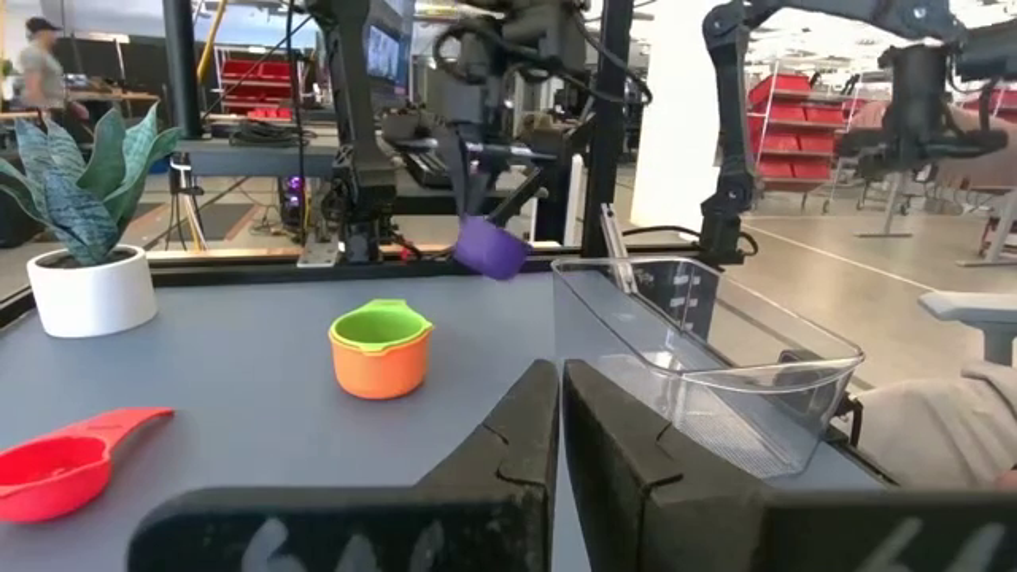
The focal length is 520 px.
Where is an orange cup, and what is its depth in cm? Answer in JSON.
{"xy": [366, 375], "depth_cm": 41.6}
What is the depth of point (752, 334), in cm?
47.0
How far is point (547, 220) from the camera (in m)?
0.85
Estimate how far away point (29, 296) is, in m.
0.58
